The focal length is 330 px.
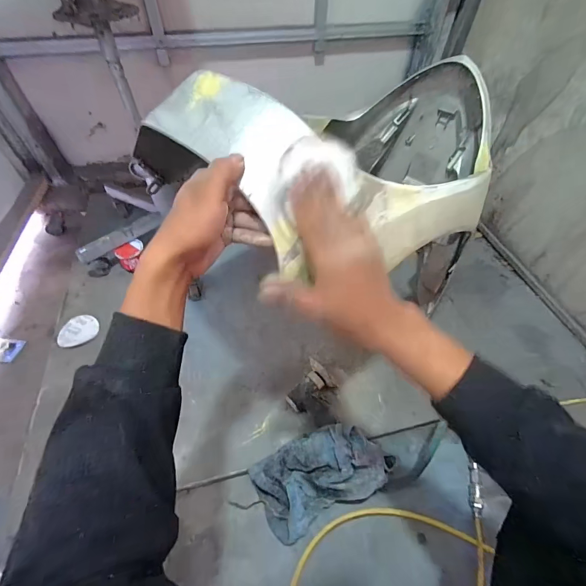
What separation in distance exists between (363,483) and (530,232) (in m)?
0.771

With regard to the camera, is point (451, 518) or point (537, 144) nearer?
point (451, 518)

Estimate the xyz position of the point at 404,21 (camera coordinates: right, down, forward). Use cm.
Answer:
(36.6, -89.8, 105.0)

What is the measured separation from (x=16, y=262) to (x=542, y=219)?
1.493m

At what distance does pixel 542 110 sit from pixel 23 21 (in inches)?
57.23

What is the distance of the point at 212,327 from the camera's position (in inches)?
32.20

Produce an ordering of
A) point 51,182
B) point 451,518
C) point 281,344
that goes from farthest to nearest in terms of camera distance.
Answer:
point 51,182 > point 281,344 > point 451,518

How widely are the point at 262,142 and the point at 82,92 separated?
1.151m

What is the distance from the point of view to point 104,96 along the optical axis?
1094 millimetres

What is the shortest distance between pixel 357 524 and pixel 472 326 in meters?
0.538

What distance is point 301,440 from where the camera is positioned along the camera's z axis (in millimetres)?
611

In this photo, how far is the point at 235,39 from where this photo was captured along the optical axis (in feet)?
3.454

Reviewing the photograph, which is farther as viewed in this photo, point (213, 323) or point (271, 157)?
point (213, 323)

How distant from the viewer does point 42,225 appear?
3.710 ft

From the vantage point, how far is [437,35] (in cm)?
108.1

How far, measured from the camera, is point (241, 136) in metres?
0.304

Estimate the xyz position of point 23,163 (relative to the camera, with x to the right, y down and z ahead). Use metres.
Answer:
(-0.944, -0.453, 1.129)

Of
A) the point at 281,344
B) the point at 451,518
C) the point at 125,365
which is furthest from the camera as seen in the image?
the point at 281,344

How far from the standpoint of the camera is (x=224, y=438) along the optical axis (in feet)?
2.255

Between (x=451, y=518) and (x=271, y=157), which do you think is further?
(x=451, y=518)

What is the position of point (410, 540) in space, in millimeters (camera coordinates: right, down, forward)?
(199, 415, 584)

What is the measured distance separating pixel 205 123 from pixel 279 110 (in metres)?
0.075

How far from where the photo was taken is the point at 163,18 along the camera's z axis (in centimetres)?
94.2
